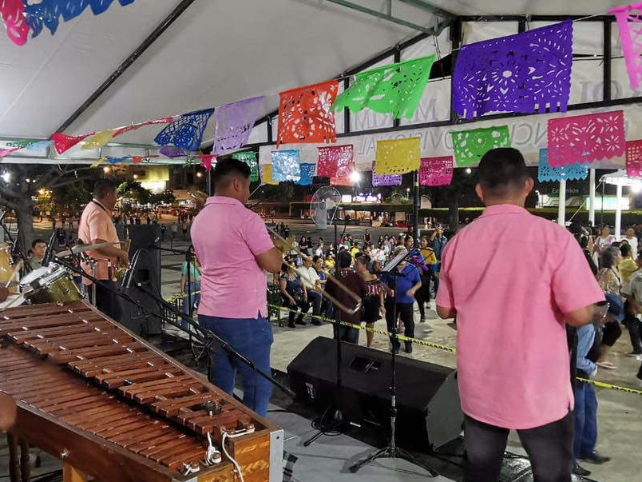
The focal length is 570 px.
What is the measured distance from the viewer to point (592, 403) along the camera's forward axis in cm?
440

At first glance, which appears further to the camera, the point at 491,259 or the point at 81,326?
the point at 81,326

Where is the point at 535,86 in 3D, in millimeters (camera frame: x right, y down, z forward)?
(2334, -1682, 6219)

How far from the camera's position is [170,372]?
2715mm

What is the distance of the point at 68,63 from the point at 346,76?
4.49 meters

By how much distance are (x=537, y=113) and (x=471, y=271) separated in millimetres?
6189

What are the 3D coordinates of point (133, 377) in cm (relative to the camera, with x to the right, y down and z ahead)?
(-86, 63, 262)

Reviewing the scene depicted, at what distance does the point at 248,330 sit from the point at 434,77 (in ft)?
23.2

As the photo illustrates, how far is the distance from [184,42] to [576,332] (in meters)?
6.35

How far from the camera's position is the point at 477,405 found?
2.69m

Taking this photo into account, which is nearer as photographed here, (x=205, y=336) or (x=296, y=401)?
(x=205, y=336)

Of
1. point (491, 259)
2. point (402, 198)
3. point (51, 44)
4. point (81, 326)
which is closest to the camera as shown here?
point (491, 259)

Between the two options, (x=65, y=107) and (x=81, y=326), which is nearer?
(x=81, y=326)

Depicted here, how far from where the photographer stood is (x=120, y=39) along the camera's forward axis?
24.3ft

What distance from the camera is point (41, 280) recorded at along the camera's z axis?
258 cm

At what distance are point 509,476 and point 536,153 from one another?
689 cm

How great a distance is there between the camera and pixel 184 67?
27.5ft

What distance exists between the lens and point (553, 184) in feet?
139

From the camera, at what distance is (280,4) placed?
7110mm

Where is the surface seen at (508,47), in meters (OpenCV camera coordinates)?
(2.12, -2.19, 6.45)

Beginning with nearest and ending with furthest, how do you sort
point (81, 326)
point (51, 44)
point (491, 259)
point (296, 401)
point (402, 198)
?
point (491, 259), point (81, 326), point (296, 401), point (51, 44), point (402, 198)

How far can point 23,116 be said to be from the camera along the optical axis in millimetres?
9532

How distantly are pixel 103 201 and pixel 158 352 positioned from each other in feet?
12.2
